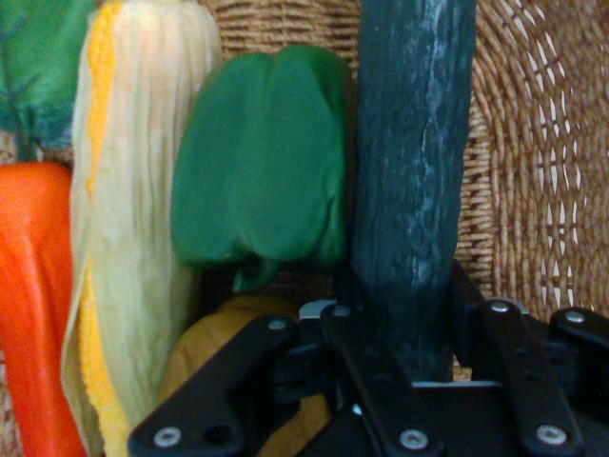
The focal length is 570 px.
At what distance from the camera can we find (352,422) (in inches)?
4.28

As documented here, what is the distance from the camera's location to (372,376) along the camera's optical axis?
11.5 centimetres

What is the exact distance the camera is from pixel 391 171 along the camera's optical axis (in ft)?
0.540

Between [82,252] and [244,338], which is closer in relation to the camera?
[244,338]

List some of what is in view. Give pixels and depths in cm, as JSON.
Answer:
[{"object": "green pepper", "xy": [263, 182], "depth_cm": 17.8}, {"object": "orange vegetable", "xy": [34, 314], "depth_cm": 21.3}, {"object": "cucumber", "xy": [414, 189], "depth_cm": 16.3}]

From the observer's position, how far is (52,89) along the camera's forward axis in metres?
0.221

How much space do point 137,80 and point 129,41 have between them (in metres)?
0.014

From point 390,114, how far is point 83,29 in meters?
0.129

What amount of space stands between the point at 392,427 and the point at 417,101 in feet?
0.303

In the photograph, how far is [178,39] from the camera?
0.203 metres

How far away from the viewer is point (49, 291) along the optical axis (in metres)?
0.215

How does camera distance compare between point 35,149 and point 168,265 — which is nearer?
point 168,265

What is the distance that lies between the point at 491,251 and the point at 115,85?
0.155 m

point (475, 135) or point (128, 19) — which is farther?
point (475, 135)

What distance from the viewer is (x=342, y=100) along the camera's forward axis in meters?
0.177

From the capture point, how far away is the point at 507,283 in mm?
226

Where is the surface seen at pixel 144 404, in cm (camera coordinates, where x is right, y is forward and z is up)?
(-5.6, 20.0, -6.1)

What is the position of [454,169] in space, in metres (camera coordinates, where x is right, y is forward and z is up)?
(0.042, 0.164, 0.016)
